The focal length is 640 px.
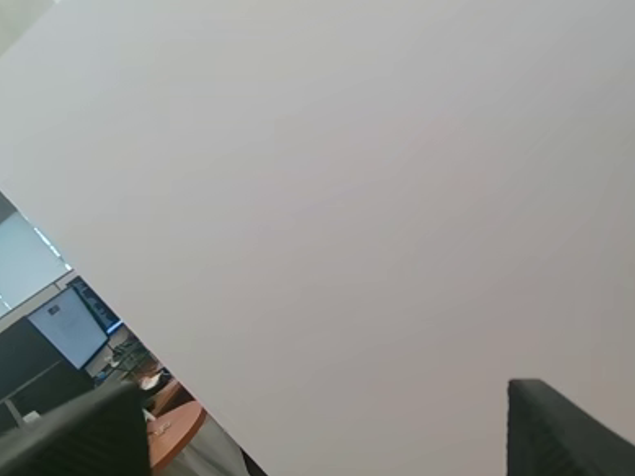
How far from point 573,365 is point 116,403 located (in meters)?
0.56

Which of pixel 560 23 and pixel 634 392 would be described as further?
pixel 634 392

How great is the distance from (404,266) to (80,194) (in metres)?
0.33

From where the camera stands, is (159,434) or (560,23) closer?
(560,23)

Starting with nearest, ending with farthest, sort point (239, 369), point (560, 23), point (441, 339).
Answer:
point (560, 23)
point (441, 339)
point (239, 369)

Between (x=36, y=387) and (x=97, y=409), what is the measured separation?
2558mm

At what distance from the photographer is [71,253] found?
0.69 metres

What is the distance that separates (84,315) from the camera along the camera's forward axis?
321.9cm

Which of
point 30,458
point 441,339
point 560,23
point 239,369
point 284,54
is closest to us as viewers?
point 30,458

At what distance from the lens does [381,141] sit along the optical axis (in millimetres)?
550

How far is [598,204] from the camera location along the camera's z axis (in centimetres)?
51.7

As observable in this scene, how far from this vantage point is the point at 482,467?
0.67m

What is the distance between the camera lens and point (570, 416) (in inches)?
3.55

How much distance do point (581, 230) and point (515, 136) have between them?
104 millimetres

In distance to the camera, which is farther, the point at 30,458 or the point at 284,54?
the point at 284,54

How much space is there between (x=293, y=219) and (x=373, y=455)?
0.29 meters

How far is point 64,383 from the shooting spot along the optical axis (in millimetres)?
2425

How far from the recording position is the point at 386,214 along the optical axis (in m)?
0.58

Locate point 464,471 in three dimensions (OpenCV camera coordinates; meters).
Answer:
(0.161, 0.257, 0.676)

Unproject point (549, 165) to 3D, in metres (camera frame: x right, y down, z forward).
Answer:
(0.195, -0.061, 0.516)

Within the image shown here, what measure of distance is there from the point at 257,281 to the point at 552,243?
288mm

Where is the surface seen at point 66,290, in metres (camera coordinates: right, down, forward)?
(-1.188, 0.255, 3.174)

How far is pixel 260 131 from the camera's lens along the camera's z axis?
0.58 meters
